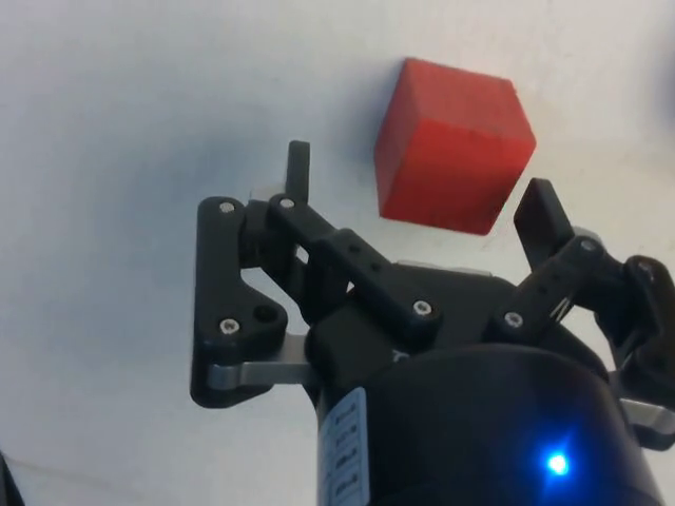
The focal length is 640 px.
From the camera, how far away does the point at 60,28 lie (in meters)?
0.26

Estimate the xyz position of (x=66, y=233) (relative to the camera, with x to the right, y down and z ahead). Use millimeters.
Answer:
(-142, -16, 336)

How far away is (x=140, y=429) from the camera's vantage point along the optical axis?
18.04 inches

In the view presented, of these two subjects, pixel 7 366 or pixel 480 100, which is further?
pixel 7 366

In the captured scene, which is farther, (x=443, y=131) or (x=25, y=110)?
(x=25, y=110)

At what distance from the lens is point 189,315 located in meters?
0.38

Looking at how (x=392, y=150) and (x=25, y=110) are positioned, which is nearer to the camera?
(x=392, y=150)

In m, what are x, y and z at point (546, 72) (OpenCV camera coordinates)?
(0.090, -0.084, 0.281)

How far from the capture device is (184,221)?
33.2 cm

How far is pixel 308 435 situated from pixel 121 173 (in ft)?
0.80

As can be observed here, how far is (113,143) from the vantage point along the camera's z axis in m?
0.30

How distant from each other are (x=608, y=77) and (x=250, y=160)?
0.17 m

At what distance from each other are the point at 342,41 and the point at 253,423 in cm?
28.5

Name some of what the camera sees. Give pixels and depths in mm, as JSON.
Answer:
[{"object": "cube", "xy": [452, 144], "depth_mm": 243}]

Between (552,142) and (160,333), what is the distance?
0.809ft

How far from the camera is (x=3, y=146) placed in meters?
0.30

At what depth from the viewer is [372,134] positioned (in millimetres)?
300

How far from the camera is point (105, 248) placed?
1.126 feet
